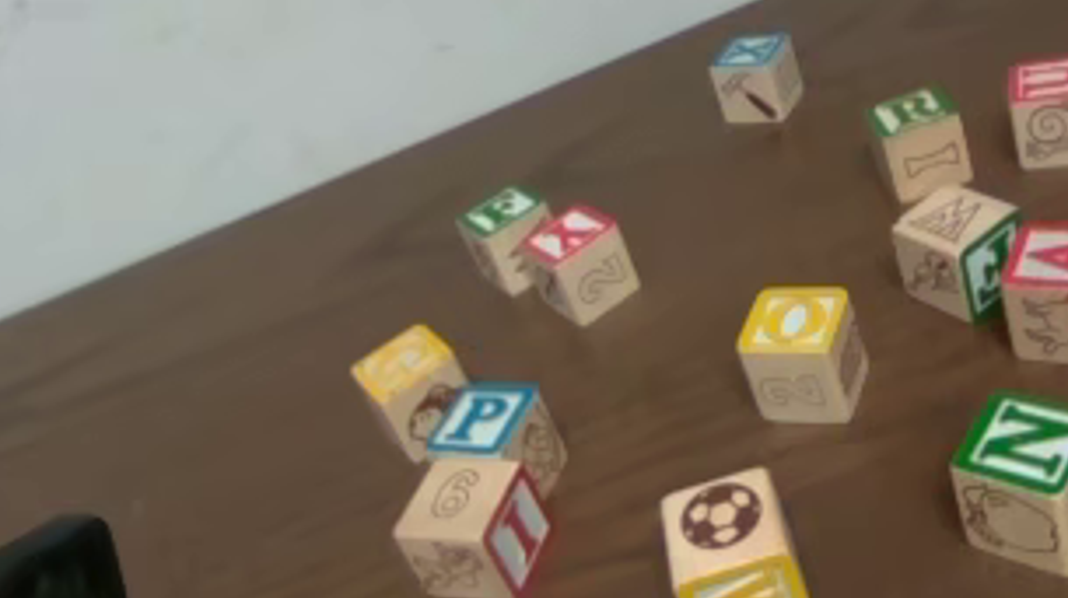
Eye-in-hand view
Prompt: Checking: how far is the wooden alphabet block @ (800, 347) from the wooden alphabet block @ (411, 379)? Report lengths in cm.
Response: about 13.5 centimetres

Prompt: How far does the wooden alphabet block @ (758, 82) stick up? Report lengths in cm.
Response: about 3.0 centimetres

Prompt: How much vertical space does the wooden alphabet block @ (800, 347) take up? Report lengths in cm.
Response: about 3.2 centimetres

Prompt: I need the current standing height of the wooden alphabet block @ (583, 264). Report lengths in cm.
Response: about 3.2 centimetres

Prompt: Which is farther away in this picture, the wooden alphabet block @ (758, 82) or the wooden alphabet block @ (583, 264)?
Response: the wooden alphabet block @ (758, 82)

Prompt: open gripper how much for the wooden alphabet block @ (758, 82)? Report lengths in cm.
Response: about 3.9 centimetres

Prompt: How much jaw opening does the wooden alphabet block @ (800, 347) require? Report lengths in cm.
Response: about 3.8 centimetres

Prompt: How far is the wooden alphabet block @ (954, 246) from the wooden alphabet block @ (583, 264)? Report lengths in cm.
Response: about 13.9 centimetres

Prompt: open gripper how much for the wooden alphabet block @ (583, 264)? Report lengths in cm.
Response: about 3.4 centimetres

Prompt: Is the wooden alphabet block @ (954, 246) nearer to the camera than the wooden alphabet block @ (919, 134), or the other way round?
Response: the wooden alphabet block @ (954, 246)

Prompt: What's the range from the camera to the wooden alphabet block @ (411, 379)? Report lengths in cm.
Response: about 38.5 centimetres

